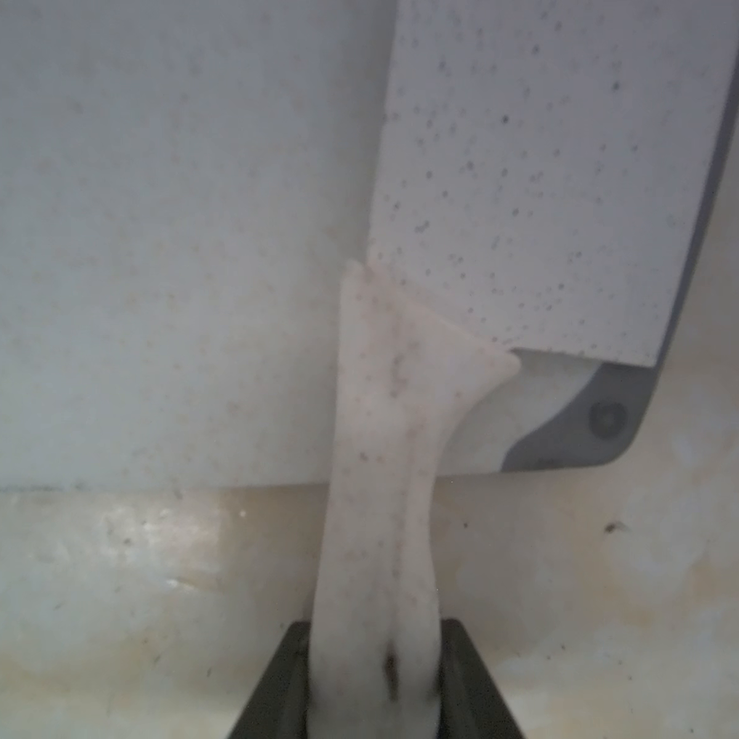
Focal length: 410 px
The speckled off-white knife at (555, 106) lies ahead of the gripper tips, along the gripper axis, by 0.017 m.
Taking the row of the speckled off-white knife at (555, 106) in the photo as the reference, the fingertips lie below it.
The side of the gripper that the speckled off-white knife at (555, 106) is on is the right.
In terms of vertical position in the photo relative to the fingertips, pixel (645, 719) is further down.
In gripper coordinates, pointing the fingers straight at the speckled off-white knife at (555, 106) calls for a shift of 0.030 m to the right and 0.095 m up.
